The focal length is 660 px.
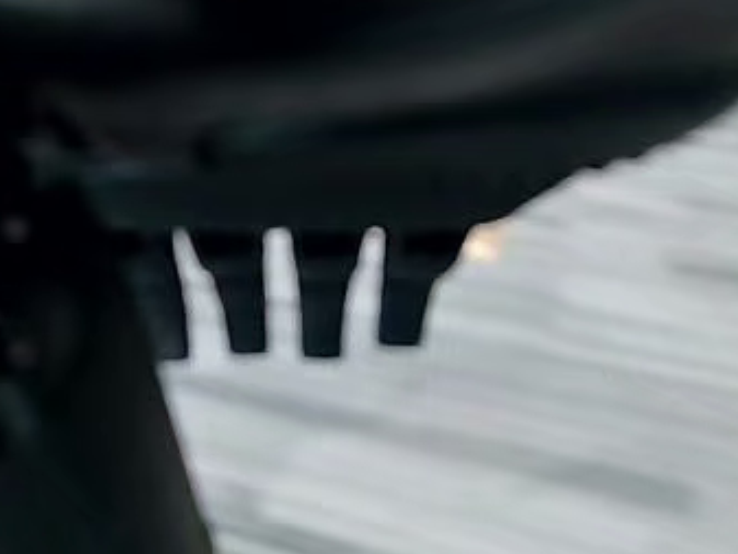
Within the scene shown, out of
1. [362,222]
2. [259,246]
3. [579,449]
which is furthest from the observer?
[579,449]

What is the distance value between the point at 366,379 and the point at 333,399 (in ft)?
0.129

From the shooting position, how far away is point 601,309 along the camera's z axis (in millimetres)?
674

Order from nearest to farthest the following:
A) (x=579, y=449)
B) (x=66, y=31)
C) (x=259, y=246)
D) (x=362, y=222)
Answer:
(x=66, y=31), (x=362, y=222), (x=259, y=246), (x=579, y=449)

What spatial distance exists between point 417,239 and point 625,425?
0.582m

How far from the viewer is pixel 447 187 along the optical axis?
0.069m

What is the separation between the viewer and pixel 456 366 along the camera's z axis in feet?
2.182

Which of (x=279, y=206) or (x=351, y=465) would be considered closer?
(x=279, y=206)

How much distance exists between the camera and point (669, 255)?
0.691 m

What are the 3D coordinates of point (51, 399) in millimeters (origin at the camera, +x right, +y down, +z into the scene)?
(-31, 12, 61)

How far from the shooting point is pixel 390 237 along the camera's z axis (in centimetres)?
10.9

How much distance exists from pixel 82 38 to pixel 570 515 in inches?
24.57

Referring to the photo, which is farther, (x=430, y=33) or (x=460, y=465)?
(x=460, y=465)

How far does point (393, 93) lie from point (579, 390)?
0.630m

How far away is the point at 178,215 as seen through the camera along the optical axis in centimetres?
6.9

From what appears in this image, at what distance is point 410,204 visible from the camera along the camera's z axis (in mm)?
71

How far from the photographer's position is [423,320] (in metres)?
0.140

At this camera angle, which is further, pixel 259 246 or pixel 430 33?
pixel 259 246

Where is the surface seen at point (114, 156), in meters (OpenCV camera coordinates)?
(-0.023, -0.011, 0.060)

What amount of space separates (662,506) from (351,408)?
0.975 ft

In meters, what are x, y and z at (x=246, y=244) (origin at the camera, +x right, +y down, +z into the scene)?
(-0.018, -0.005, 0.099)

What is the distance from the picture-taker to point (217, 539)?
0.617 m
